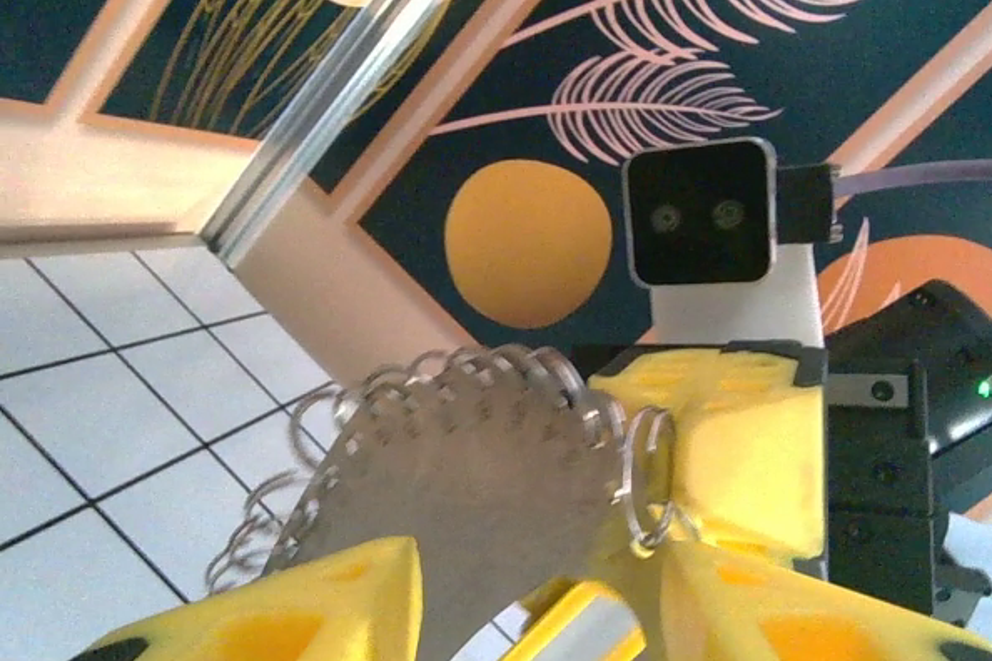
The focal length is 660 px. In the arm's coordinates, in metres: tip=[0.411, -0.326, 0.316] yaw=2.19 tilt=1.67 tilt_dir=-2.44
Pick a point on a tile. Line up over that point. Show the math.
Tile: pixel (106, 428)
Going straight down, the gripper lands: below the picture
Offset right in the picture ≈ -0.123 m
Offset up in the picture ≈ 0.311 m
Picture right, in the arm's axes = (cos(yaw), sin(yaw)) = (cos(2.19), sin(2.19)) = (-0.580, 0.814)
Picture up, in the arm's axes = (-sin(yaw), cos(yaw)) = (-0.814, -0.580)
Move = offset right × picture right + offset up × picture up = -0.123 × (-0.580, 0.814) + 0.311 × (-0.814, -0.580) = (-0.182, -0.281) m
Goal = tip + move = (0.411, -0.326) + (-0.182, -0.281) = (0.229, -0.607) m
Length of the move = √((-0.182)² + (-0.281)²) = 0.335 m
Lined up already (within 0.02 m)? 0.335 ≥ 0.02, so no
